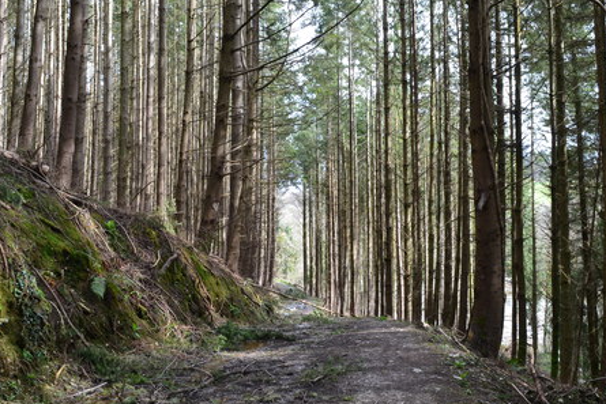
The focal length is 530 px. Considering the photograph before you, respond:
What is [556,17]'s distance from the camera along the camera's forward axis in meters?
9.58

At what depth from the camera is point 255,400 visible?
11.2ft

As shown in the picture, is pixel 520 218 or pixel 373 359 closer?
pixel 373 359

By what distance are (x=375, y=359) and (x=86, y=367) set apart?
7.35ft

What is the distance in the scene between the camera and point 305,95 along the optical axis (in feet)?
81.3

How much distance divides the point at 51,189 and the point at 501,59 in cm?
970

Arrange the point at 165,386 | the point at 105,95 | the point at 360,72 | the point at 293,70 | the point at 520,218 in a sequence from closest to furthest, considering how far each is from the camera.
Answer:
1. the point at 165,386
2. the point at 520,218
3. the point at 105,95
4. the point at 293,70
5. the point at 360,72

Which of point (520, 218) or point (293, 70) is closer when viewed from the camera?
point (520, 218)

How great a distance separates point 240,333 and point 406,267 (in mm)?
11871

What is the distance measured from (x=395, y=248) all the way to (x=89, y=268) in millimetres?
17204

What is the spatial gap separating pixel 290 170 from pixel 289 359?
27935 millimetres

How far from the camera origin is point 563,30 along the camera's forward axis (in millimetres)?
10602

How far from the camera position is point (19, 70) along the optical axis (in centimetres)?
1275

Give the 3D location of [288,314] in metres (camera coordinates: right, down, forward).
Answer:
(-0.28, 2.10, 9.94)

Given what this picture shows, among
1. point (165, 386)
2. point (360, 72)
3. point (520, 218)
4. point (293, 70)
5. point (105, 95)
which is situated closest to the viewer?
point (165, 386)

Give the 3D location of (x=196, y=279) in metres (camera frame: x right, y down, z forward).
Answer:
(-1.35, 0.98, 6.75)

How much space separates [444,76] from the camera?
14.4 m

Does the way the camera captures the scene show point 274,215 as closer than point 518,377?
No

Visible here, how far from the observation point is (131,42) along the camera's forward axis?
47.9ft

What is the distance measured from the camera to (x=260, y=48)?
19.7 m

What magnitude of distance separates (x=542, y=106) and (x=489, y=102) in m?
11.6

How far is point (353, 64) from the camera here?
24.2 metres

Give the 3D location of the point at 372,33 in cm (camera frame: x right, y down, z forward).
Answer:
(255, -622, 1972)
